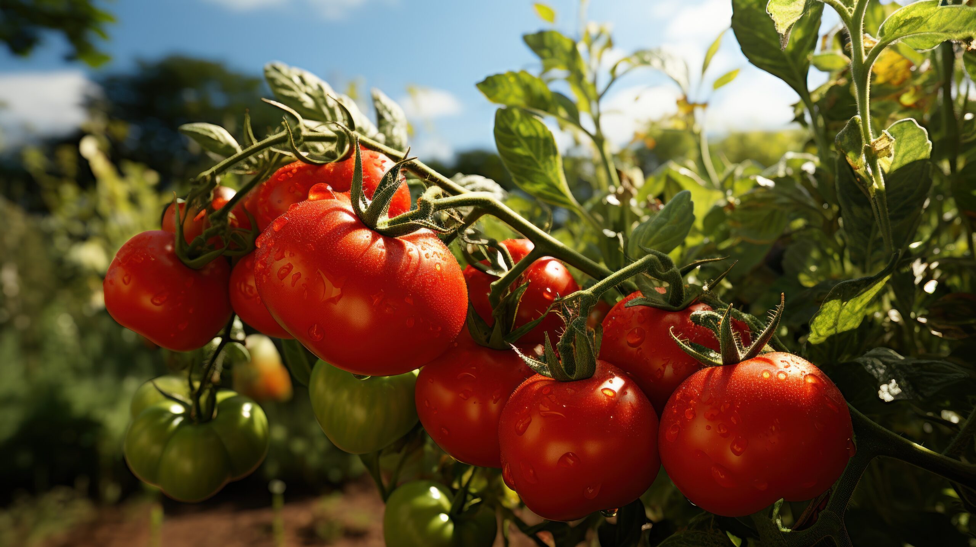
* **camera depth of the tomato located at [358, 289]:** 22 cm
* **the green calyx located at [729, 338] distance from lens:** 22 cm
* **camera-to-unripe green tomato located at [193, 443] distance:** 35 cm
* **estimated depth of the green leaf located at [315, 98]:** 33 cm
